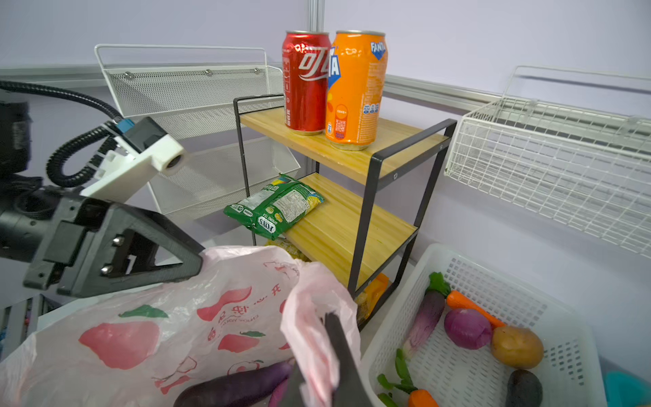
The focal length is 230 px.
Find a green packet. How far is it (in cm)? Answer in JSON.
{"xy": [276, 207], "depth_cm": 41.7}
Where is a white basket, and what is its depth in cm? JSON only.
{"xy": [464, 378], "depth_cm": 39.1}
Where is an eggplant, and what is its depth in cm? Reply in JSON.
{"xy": [523, 387], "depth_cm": 35.0}
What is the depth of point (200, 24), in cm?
46.6
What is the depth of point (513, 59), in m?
0.357
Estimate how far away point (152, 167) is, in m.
0.215
